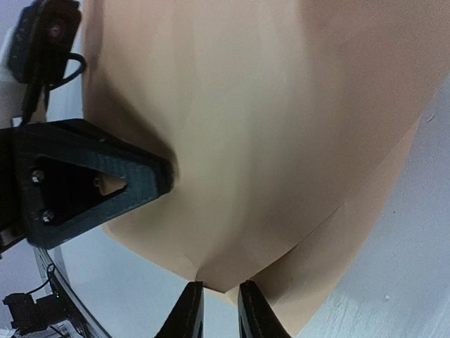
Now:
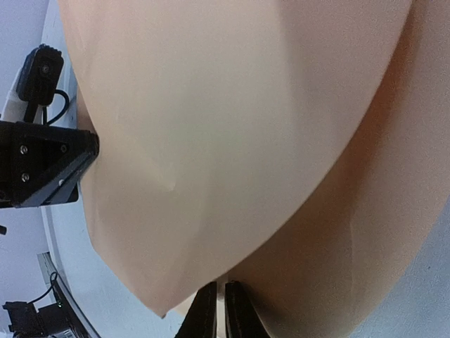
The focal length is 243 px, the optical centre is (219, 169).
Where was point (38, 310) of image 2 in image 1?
[36, 301]
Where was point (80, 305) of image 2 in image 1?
[78, 296]
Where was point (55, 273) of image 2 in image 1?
[53, 265]
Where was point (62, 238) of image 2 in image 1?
hidden
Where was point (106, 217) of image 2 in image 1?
hidden
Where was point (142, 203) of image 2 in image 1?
hidden
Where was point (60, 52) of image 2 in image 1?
moved
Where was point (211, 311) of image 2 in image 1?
on the gripper
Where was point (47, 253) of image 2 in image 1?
hidden
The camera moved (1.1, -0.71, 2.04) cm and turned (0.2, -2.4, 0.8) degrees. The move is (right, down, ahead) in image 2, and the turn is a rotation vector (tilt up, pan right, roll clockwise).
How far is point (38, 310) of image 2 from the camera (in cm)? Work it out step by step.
Match in image 1: (36, 301)
Lens distortion: too large to triangulate
Depth: about 34.0 cm
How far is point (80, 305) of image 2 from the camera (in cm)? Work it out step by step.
Match in image 1: (78, 296)
Lens distortion: too large to triangulate
Depth: about 34.1 cm
